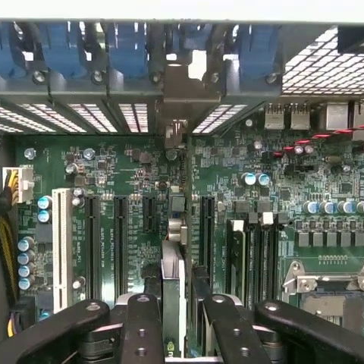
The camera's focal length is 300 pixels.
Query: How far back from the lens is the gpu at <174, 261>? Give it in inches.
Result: 5.6 inches
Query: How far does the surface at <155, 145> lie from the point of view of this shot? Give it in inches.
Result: 8.4 inches
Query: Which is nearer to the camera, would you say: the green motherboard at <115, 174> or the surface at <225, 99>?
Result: The surface at <225, 99>
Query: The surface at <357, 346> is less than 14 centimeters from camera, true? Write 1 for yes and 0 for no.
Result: 1
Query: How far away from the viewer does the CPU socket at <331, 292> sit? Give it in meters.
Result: 0.226 meters
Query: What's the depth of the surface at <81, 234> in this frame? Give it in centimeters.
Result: 20.6 centimeters
